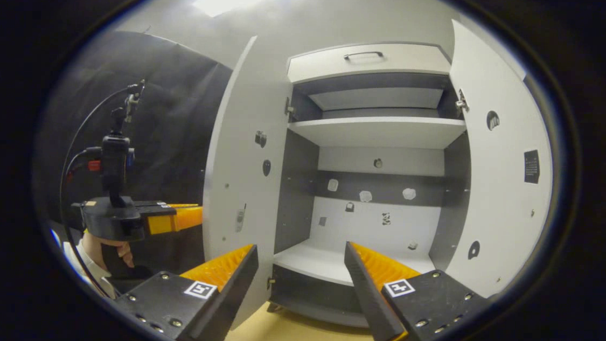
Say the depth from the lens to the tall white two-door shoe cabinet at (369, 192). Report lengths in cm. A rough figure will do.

63 cm.

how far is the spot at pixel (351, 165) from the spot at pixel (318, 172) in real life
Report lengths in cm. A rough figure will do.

15 cm.

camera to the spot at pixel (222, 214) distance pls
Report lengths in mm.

285 mm.

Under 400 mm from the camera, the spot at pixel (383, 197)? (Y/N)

N.

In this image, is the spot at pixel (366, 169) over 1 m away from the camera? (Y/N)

N.

